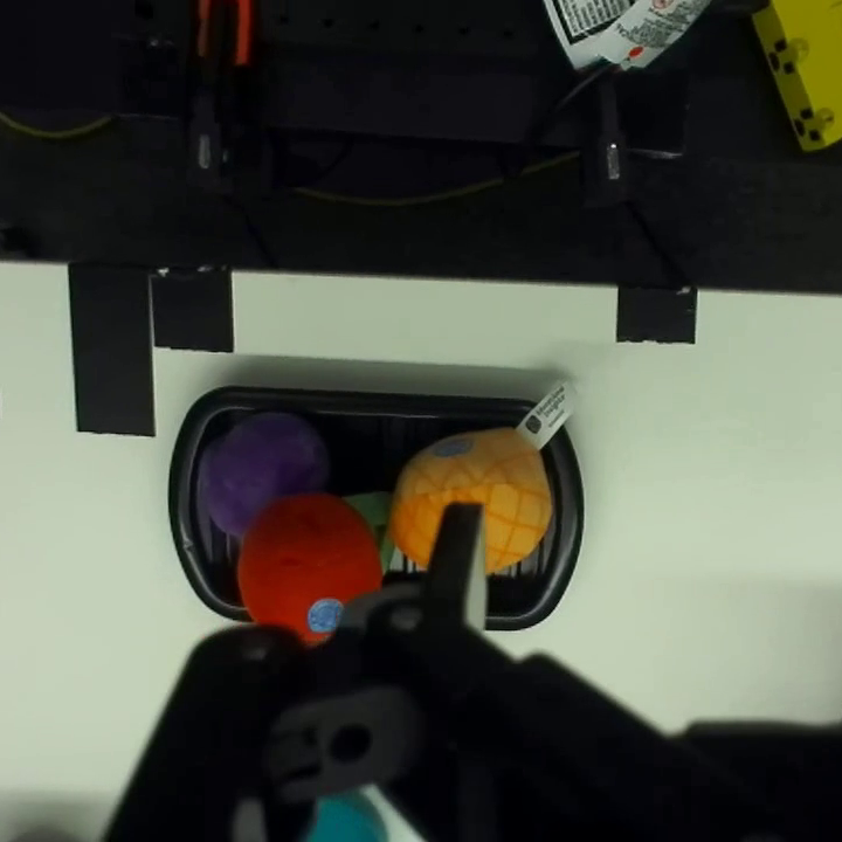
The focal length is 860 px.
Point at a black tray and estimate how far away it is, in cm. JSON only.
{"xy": [378, 428], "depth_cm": 53.7}
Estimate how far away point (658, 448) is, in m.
0.559
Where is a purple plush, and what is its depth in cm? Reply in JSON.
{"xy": [263, 463], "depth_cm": 49.5}
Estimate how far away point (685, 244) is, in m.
1.312
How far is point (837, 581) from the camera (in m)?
0.582
